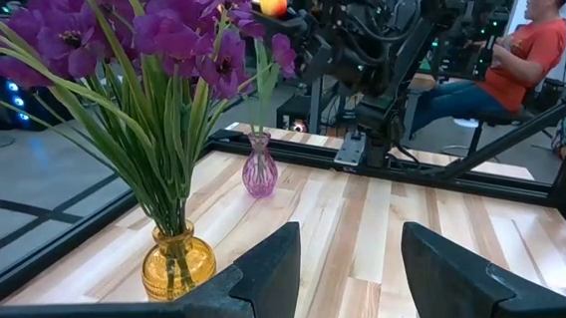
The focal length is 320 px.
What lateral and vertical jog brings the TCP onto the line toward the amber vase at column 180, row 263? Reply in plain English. Lining the jaws up with the amber vase at column 180, row 263 requires a translation of 0.137 m left and 0.110 m down.
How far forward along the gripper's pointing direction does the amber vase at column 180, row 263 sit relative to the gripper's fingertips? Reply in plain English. To be level with the amber vase at column 180, row 263, the gripper must still advance 0.148 m.
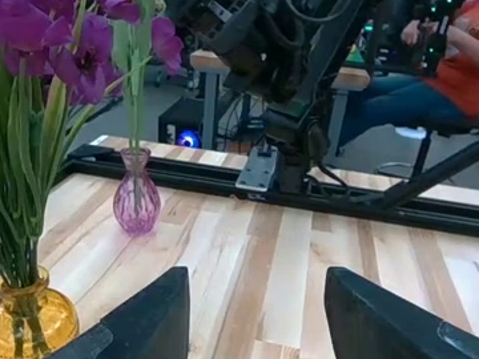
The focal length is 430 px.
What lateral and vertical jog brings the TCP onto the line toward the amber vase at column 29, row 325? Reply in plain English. Lining the jaws up with the amber vase at column 29, row 325 requires a translation of 0.136 m left and 0.112 m down.
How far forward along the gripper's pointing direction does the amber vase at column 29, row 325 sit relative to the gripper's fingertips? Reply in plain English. To be level with the amber vase at column 29, row 325, the gripper must still advance 0.147 m.
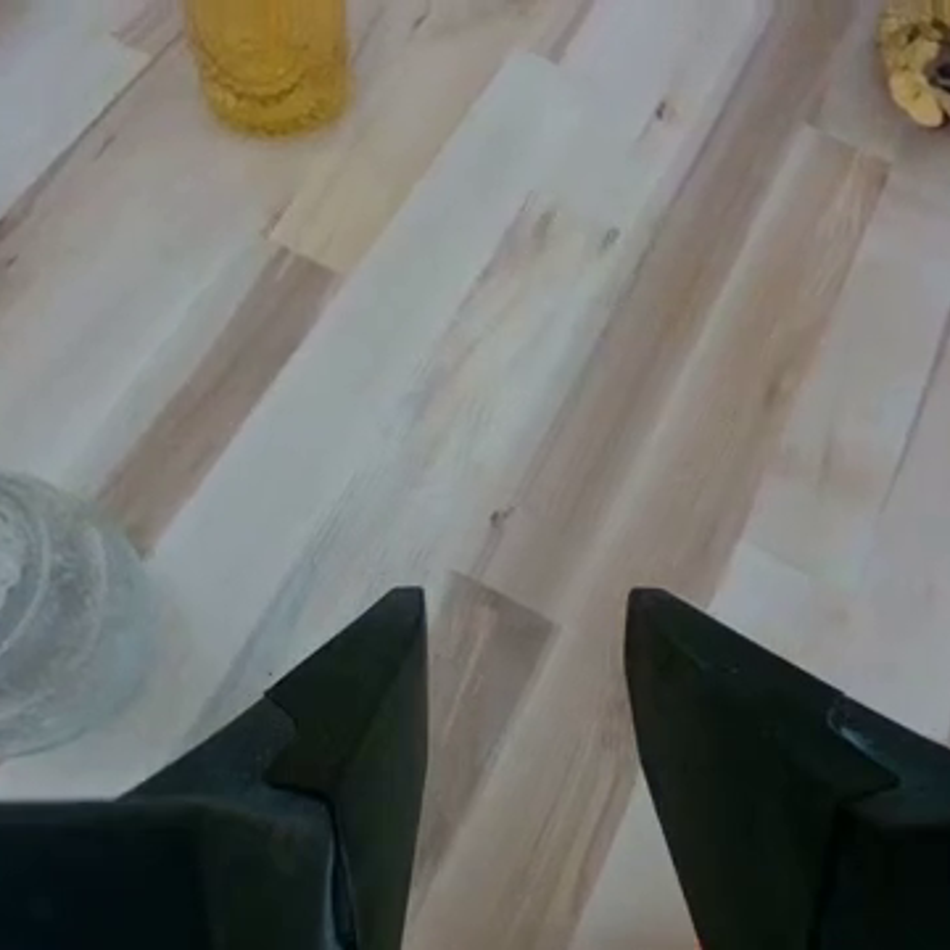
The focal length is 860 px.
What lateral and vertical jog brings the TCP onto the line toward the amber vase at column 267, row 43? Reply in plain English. Lining the jaws up with the amber vase at column 267, row 43 requires a translation of 0.080 m left and 0.102 m up.
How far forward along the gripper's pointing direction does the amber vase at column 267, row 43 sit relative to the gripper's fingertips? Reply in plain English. To be level with the amber vase at column 267, row 43, the gripper must still advance 0.262 m.
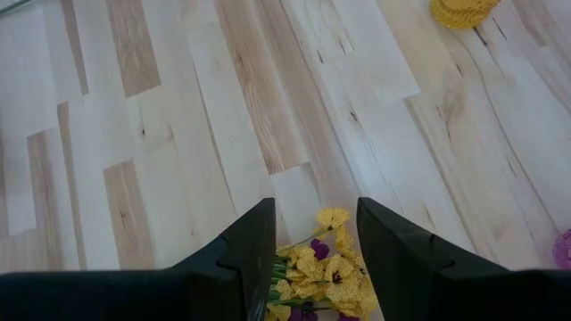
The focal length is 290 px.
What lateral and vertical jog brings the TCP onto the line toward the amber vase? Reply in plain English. Lining the jaws up with the amber vase requires a translation of 0.159 m right and 0.093 m up.
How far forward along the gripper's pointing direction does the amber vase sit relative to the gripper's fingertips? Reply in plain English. To be level with the amber vase, the gripper must still advance 0.224 m.
